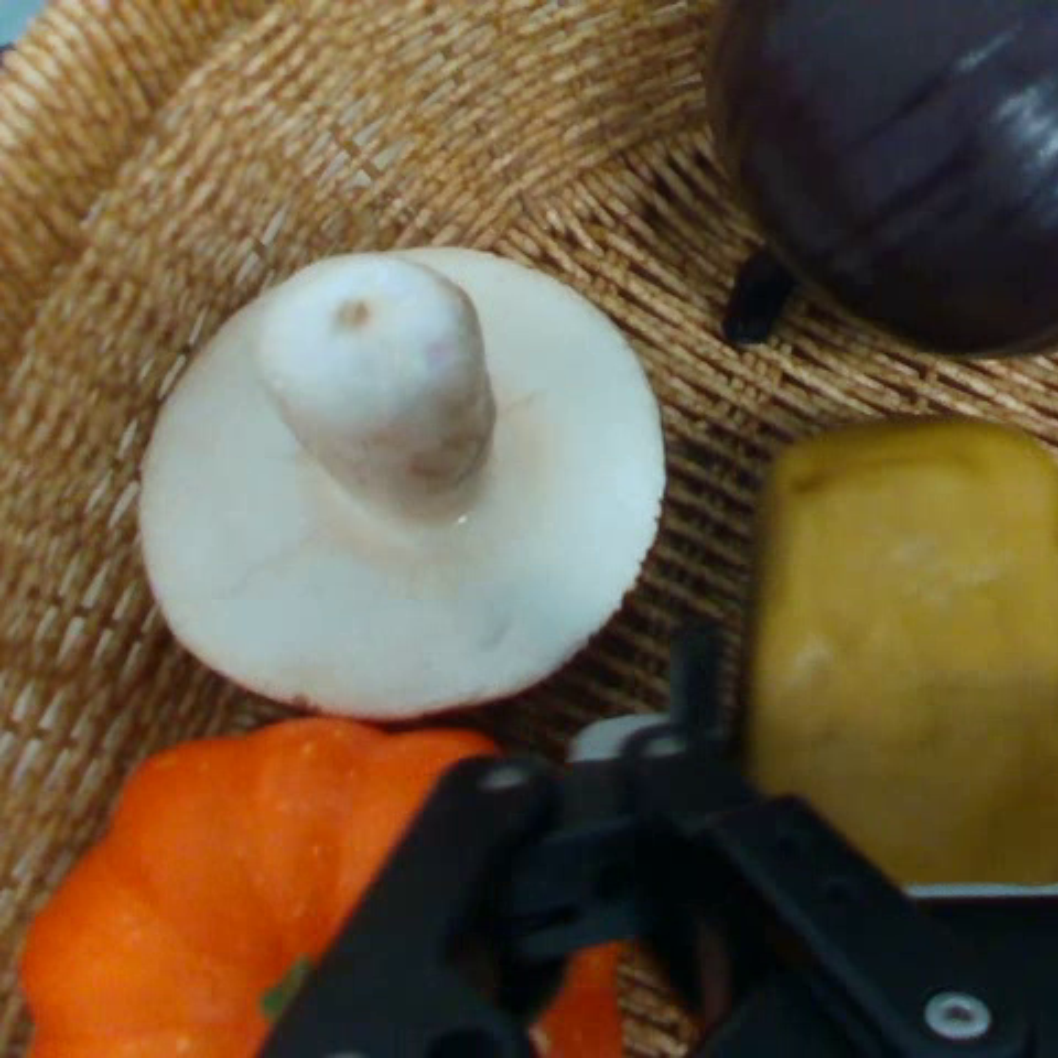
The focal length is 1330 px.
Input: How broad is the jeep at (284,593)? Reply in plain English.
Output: I don't see any jeep in this image.
